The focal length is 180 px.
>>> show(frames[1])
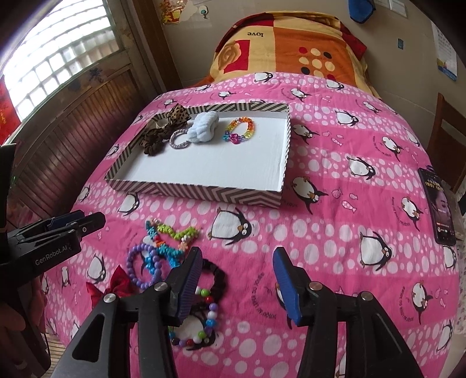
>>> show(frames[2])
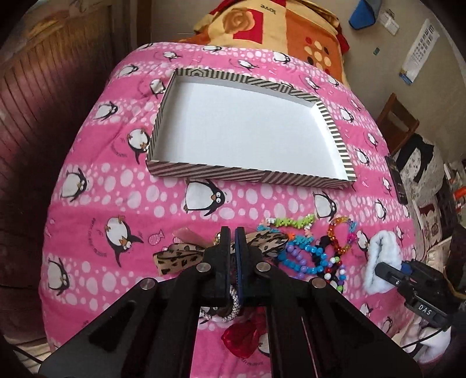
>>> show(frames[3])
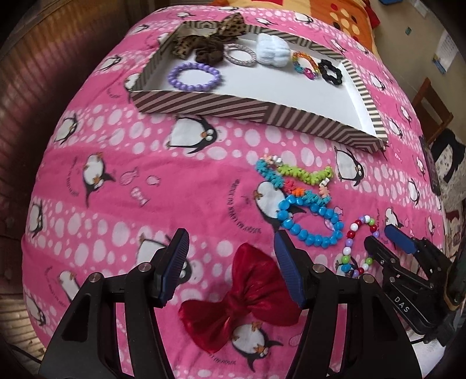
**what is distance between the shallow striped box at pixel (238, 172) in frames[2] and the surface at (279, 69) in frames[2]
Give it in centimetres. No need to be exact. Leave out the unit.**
36

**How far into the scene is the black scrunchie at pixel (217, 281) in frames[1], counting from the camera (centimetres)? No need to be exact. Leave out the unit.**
19

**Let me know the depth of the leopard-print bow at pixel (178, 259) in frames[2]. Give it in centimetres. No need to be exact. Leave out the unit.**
15

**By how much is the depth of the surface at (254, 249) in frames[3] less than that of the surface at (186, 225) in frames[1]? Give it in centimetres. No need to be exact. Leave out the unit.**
10

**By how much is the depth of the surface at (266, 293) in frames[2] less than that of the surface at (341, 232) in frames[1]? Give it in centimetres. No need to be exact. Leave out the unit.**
13

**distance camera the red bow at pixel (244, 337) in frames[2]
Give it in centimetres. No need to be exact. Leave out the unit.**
15

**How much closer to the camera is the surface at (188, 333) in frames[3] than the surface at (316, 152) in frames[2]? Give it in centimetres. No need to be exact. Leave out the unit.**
20

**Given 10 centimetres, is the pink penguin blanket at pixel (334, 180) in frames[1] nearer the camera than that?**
No.

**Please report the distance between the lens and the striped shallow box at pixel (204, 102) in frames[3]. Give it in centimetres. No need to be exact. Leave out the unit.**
16

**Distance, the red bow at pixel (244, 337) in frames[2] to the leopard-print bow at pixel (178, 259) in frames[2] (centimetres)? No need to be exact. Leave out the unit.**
12

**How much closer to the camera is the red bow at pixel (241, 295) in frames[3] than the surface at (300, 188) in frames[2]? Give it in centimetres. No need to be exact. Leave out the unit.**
14

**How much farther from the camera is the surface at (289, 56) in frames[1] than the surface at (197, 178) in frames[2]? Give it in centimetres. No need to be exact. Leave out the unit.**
15

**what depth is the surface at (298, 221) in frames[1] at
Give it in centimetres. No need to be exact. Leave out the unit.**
21

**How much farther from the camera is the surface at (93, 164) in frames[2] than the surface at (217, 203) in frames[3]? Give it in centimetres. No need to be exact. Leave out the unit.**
4

